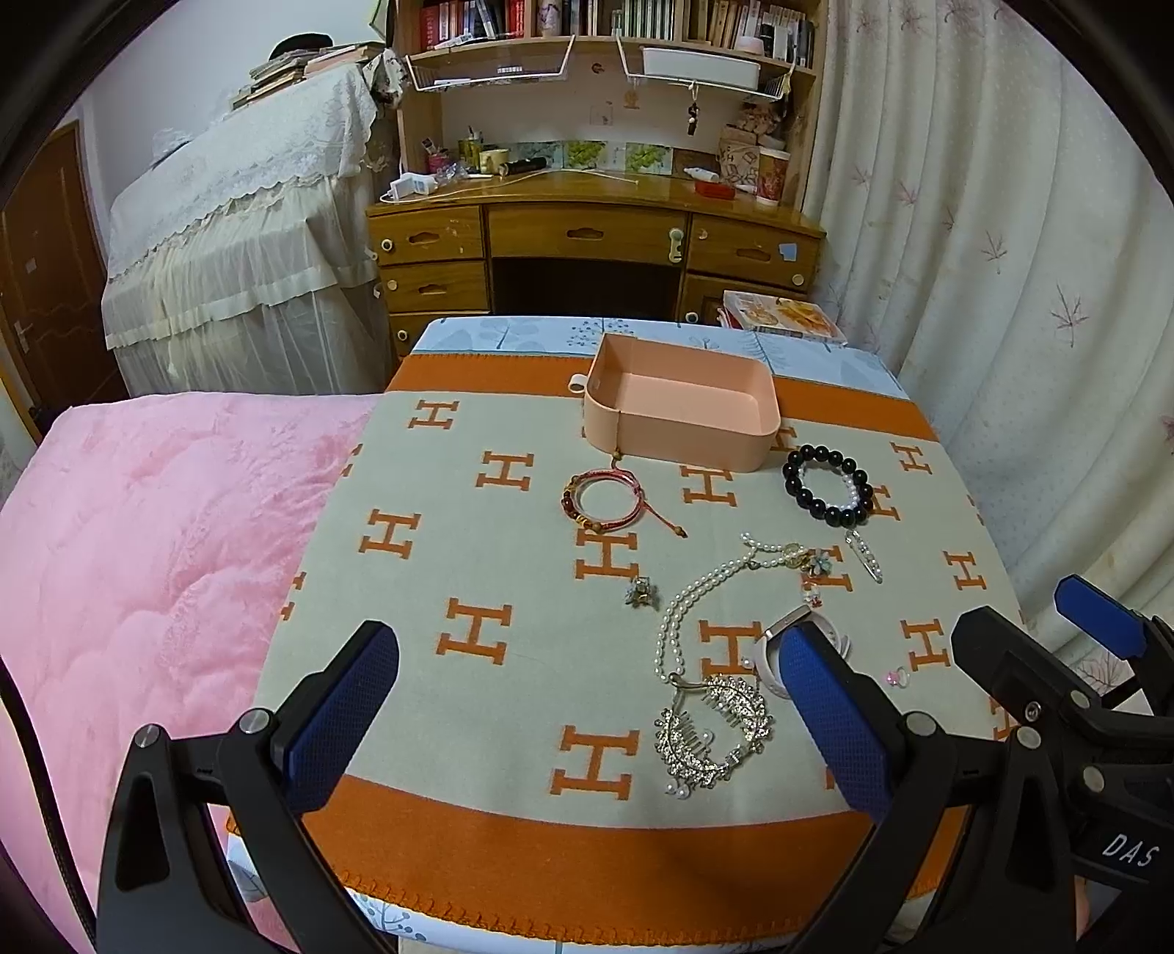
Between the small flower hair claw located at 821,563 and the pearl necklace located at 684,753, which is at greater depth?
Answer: The small flower hair claw.
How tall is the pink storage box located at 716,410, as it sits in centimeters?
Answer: About 4.7 cm.
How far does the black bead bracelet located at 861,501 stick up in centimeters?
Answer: About 1.7 cm.
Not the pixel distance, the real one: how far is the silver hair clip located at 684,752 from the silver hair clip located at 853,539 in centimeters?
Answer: About 23.4 cm.
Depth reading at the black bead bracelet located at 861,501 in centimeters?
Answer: About 35.6 cm.
